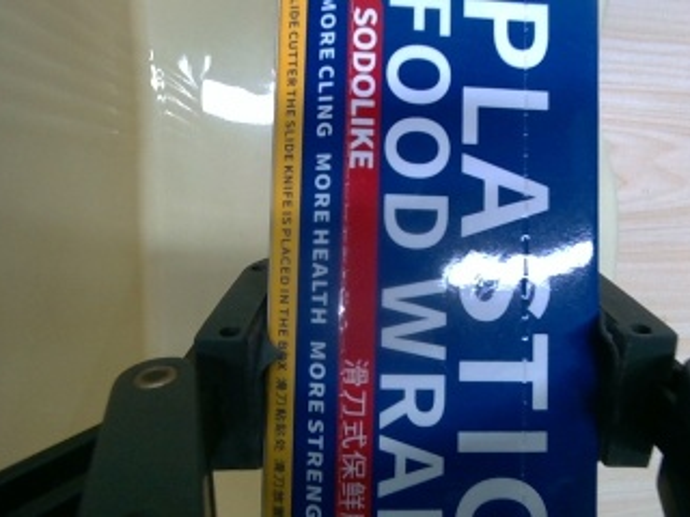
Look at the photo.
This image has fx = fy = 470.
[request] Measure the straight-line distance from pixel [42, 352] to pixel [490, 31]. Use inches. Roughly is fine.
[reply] About 6 in apart.
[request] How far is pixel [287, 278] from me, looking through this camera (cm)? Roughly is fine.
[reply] Close to 8 cm.
